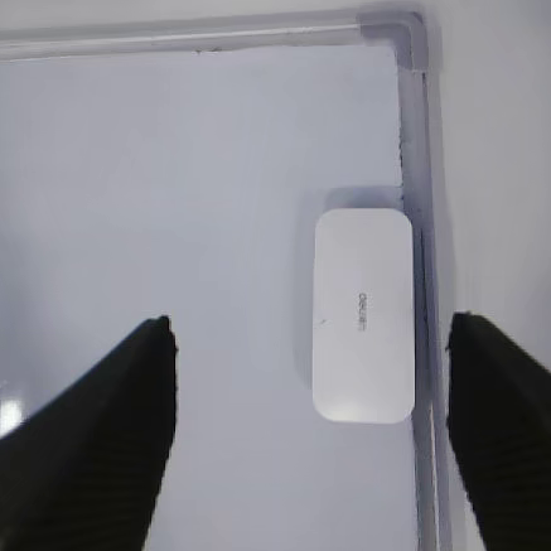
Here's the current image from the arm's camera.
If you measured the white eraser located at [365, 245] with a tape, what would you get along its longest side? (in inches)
5.1in
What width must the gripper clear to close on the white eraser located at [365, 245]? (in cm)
6.1cm
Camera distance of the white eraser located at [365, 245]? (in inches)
15.2in
